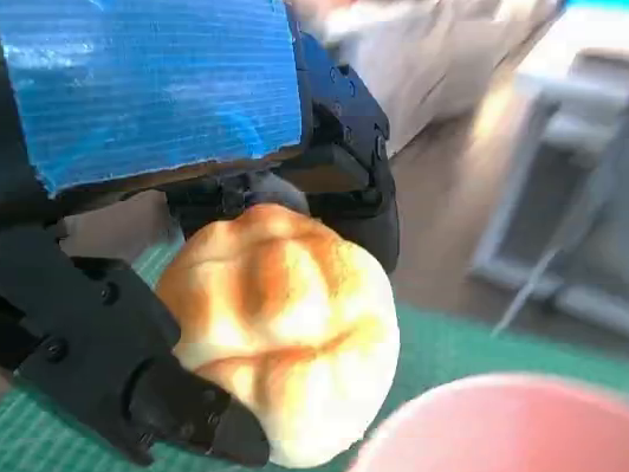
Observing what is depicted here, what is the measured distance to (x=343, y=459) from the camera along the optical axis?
0.266 metres

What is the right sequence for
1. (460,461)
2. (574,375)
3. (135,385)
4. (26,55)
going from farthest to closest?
1. (574,375)
2. (460,461)
3. (135,385)
4. (26,55)

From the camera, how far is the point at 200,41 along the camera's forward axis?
6.9 cm

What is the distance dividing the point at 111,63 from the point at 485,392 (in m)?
0.195

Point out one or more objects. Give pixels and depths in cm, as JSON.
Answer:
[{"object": "round bun", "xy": [284, 349], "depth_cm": 10.4}]

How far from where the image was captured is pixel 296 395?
0.100 metres

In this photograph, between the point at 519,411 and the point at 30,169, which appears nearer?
the point at 30,169

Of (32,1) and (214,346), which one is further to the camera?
(214,346)

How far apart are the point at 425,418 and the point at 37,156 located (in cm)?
17.2

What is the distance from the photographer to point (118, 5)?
59 mm

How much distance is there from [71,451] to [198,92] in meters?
0.252

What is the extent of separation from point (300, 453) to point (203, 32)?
8.8 centimetres

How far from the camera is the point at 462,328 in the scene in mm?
368

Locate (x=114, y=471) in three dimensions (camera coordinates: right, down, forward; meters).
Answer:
(-0.106, 0.124, 0.240)

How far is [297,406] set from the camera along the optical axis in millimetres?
100

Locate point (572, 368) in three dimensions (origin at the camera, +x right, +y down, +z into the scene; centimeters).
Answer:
(18.9, 9.7, 34.4)

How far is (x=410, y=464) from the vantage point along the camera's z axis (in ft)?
0.602

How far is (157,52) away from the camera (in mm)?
64
